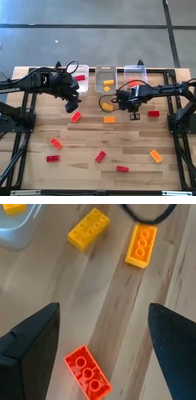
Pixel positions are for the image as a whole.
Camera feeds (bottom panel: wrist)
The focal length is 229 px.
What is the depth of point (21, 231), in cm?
27.9
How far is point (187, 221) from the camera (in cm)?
38.9
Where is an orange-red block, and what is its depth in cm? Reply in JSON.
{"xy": [87, 372], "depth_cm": 28.0}
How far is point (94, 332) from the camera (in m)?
0.32
